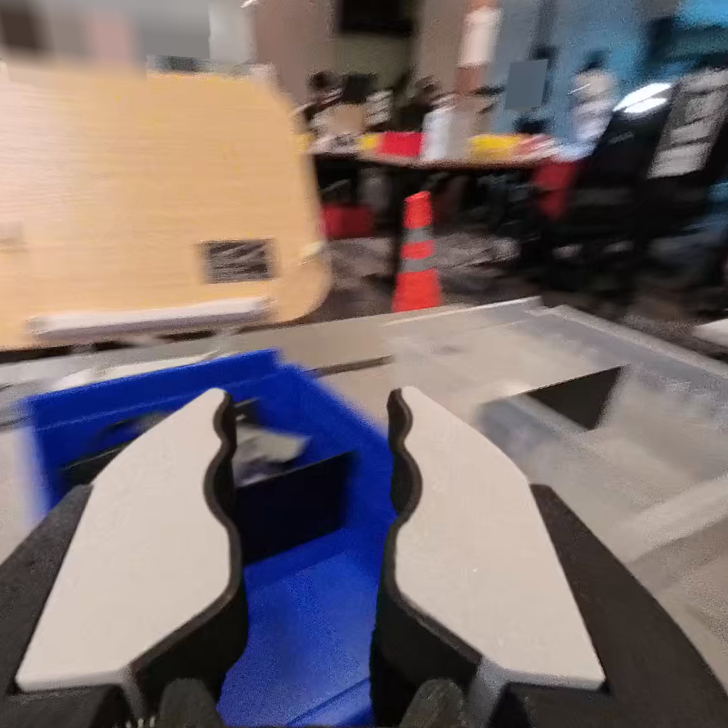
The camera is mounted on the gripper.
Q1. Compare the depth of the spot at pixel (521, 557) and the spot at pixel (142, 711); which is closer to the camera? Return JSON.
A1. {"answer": "spot at pixel (142, 711)"}

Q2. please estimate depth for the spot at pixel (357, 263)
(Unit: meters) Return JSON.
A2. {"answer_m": 3.914}

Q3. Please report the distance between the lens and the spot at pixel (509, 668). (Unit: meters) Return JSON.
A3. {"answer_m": 0.059}

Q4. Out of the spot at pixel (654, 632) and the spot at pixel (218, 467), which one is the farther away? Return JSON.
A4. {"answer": "spot at pixel (218, 467)"}

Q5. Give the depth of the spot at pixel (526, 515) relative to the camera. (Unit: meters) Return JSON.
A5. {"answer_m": 0.085}

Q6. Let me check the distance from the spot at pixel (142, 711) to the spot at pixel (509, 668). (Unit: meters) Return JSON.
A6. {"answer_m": 0.048}

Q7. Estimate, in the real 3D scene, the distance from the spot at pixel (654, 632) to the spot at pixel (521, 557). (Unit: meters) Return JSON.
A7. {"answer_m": 0.019}

